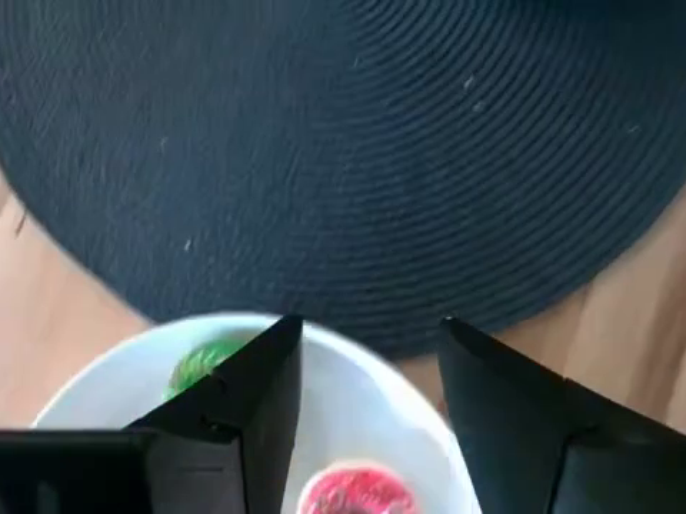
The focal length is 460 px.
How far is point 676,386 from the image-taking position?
19.3cm

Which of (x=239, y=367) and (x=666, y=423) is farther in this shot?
(x=666, y=423)

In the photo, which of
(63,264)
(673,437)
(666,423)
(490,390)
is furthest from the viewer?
(63,264)

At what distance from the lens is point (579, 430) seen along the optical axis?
6.0 cm

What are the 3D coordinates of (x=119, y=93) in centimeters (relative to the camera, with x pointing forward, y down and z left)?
(22.5, -8.0, 11.0)

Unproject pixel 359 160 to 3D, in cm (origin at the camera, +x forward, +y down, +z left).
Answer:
(21.4, -4.4, -0.7)

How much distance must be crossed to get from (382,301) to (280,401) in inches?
5.10

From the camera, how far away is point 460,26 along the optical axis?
221 millimetres

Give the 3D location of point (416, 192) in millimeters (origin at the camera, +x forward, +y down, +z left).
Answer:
(210, -29, -33)

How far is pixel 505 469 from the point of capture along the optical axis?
7.6 cm

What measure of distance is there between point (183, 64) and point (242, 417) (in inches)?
8.34

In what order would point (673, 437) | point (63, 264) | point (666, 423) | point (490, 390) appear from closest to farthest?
1. point (673, 437)
2. point (490, 390)
3. point (666, 423)
4. point (63, 264)

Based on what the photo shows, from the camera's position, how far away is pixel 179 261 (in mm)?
210

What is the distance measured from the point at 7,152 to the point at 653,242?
0.996 feet

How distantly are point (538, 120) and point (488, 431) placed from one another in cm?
17.3

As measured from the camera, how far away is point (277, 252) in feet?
0.68

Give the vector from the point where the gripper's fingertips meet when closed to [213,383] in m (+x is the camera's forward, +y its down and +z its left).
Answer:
(-0.040, -0.001, 0.028)

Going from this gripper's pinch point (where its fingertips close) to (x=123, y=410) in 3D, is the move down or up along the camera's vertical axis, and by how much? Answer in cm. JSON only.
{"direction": "down", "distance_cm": 4.5}

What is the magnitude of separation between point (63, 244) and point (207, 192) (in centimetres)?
7.2

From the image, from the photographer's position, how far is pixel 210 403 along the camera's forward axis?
63 millimetres

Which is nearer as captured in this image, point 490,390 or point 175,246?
point 490,390

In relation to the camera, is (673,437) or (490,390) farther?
(490,390)

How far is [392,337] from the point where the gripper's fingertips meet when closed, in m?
0.09

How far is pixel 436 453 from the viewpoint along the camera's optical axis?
0.563ft

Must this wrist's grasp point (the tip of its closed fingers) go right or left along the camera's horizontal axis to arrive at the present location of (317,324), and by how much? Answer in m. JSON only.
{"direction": "left", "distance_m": 0.020}

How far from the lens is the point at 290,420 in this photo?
0.09 metres

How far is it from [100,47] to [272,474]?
0.24 metres
